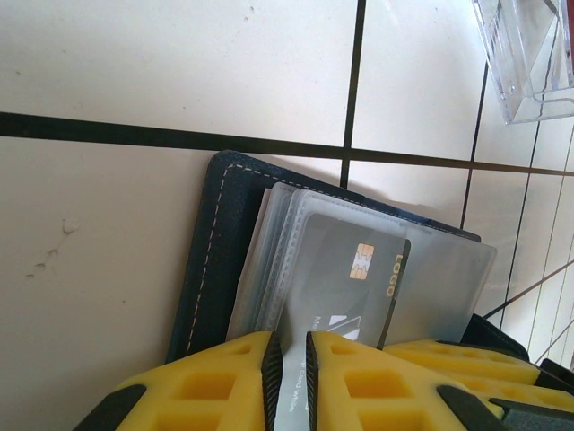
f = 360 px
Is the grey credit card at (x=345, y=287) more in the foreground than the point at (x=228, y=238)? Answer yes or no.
No.
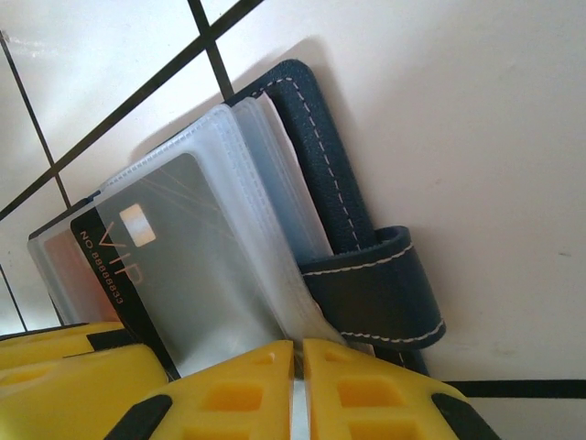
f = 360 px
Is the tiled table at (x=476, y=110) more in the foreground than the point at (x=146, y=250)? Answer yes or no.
Yes.
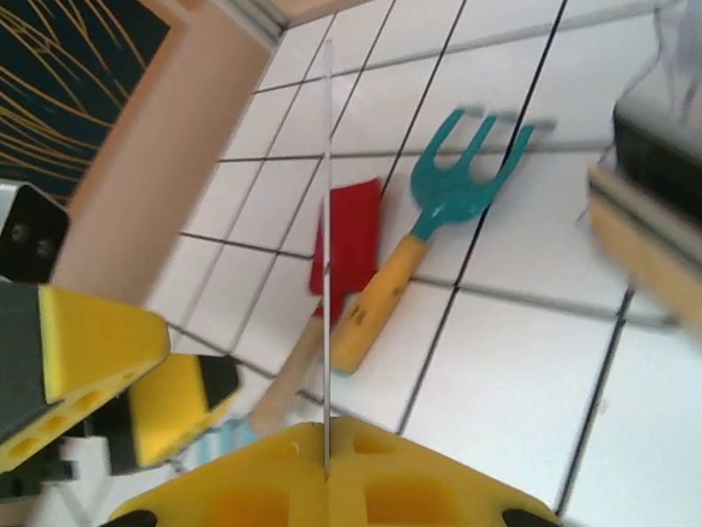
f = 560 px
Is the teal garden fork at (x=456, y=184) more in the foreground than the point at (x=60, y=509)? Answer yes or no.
Yes.
